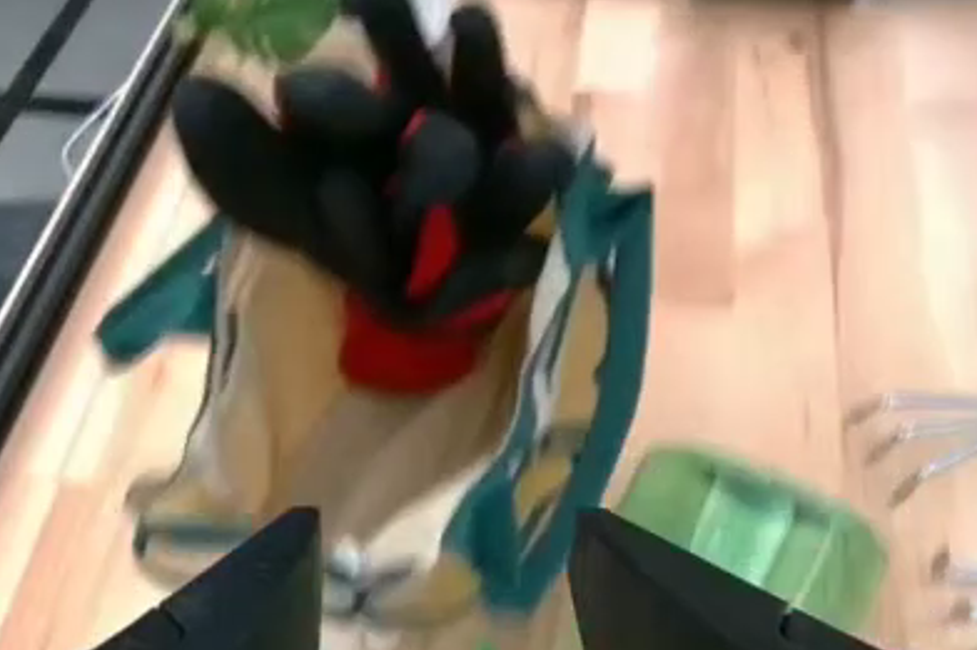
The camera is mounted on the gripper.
side offset from the jaws to the red-and-black gloves at x=385, y=165 - Left by 0.9 centimetres.
camera depth of the red-and-black gloves at x=385, y=165 - 24.4 centimetres.
Up/down (gripper camera) from the tool axis to the red-and-black gloves at x=385, y=165 - Up.
